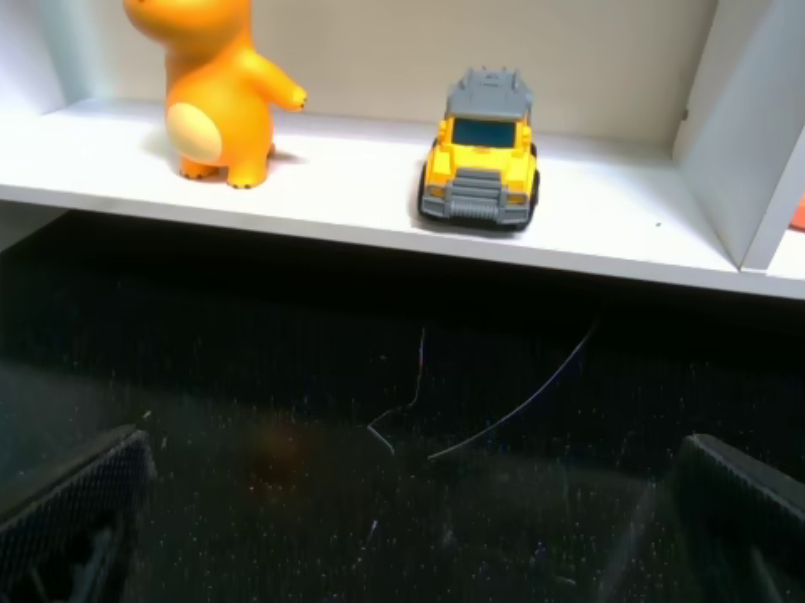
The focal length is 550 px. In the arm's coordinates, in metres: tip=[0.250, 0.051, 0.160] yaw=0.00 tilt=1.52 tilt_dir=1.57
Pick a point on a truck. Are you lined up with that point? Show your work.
Truck: pixel (483, 148)
Where the gripper would land if lowered straight down: below the image
Gap right in the image: about 0.037 m
Gap up in the image: about 0.209 m
Image right, in the arm's axes = (cos(yaw), sin(yaw)) = (cos(0.00), sin(0.00)) = (1.000, 0.000)
Image up, in the arm's axes = (-sin(yaw), cos(yaw)) = (0.000, 1.000)
Move = gap right * image right + gap up * image up = 0.037 * (1.000, 0.000) + 0.209 * (0.000, 1.000) = (0.037, 0.209) m
New position = tip + move = (0.250, 0.051) + (0.037, 0.209) = (0.287, 0.260) m
Distance to move = sqrt(0.037^2 + 0.209^2) = 0.212 m
Lined up (within 0.02 m)? 0.212 >= 0.02, so no
